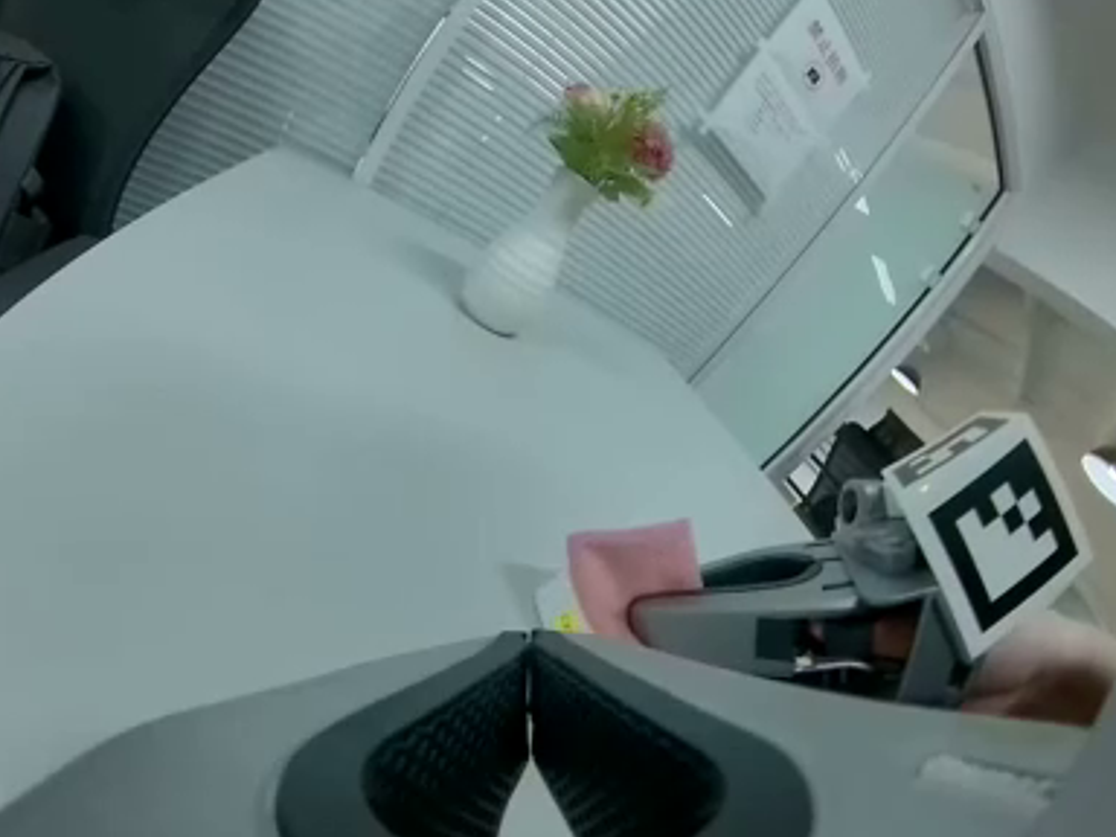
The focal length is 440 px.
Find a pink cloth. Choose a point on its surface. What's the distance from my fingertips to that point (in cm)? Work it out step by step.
Where the fingertips would meet: at (570, 619), depth ≈ 11.0 cm
Pink cloth: at (632, 562), depth ≈ 20.8 cm
Forward = object depth − fingertip depth = 20.8 − 11.0 = 9.8 cm
Right of the fingertips ≈ 3.7 cm
Down from the fingertips ≈ 1.8 cm
Distance = √(forward² + right² + down²) = √(9.8² + 3.7² + 1.8²) = 10.6 cm
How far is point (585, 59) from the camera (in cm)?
71.6
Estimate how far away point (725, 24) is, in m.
0.717
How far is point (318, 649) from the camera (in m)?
0.143
